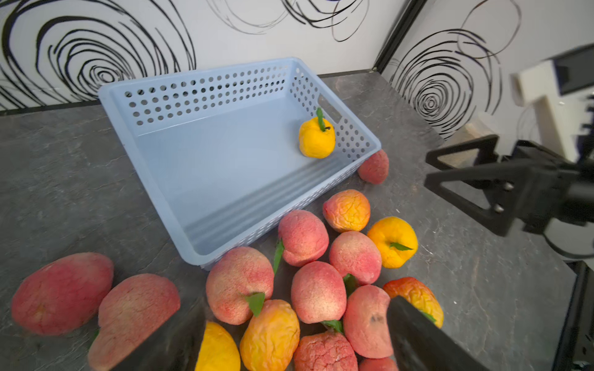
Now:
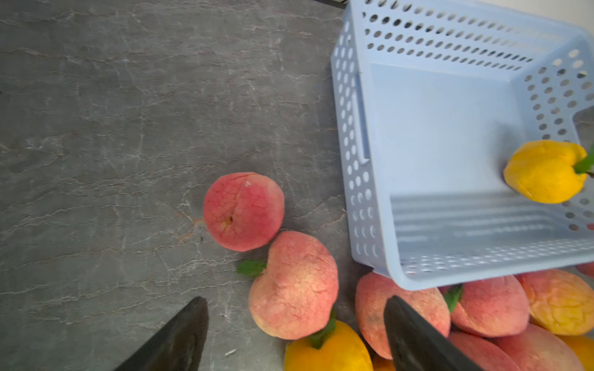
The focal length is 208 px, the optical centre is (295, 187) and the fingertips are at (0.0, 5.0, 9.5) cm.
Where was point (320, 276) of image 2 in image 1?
[144, 297]
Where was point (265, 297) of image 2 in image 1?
[97, 345]
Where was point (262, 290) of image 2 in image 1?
[94, 342]
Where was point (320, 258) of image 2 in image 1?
[144, 285]
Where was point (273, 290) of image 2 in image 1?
[102, 334]
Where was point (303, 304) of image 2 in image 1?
[131, 327]
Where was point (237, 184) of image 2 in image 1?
[40, 274]
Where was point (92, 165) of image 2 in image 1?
out of view
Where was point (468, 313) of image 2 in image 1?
[290, 252]
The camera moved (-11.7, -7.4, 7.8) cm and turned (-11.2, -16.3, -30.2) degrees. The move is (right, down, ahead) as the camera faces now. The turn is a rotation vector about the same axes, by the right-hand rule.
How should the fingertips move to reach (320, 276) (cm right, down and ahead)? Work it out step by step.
In image 1: (144, 297)
Lens distortion: small
With the camera's turn undone = (144, 297) rotated by (11.2, 16.3, 30.2) degrees = (206, 180)
Shift in x = 206 - 320 = -114 px
Pixels from centre = 206 - 295 = -89 px
Depth = (focal length × move right - pixels from centre × move ahead) / shift = (208 × (-11.7) - (-89) × 7.8) / (-114) = (-2433.6 - (-694.2)) / (-114) = -1739.4 / (-114) = 15.3 cm
Right of the camera ≈ 1.9 cm
Down from the camera ≈ 6.2 cm
From the fingertips = (right, down, depth) - fingertips = (1.9, 6.2, 15.3) - (0.0, 5.0, 9.5) = (1.9, 1.2, 5.8) cm
Is that point where the fingertips would close? no
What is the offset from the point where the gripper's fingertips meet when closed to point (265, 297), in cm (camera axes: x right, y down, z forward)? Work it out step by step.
In image 1: (97, 345)
Lens distortion: small
With the camera's turn undone = (97, 345) rotated by (11.2, 16.3, 30.2) degrees = (167, 193)
Shift in y = 193 - 297 = -104 px
Pixels from centre = 193 - 187 = 6 px
Depth = (focal length × move down - pixels from centre × move ahead) / shift = (208 × (-7.4) - 6 × 7.8) / (-104) = (-1539.2 - 46.8) / (-104) = -1586 / (-104) = 15.2 cm
Right of the camera ≈ -2.2 cm
Down from the camera ≈ 7.6 cm
From the fingertips = (right, down, depth) - fingertips = (-2.2, 7.6, 15.2) - (0.0, 5.0, 9.5) = (-2.2, 2.6, 5.7) cm
Is that point where the fingertips would close? no
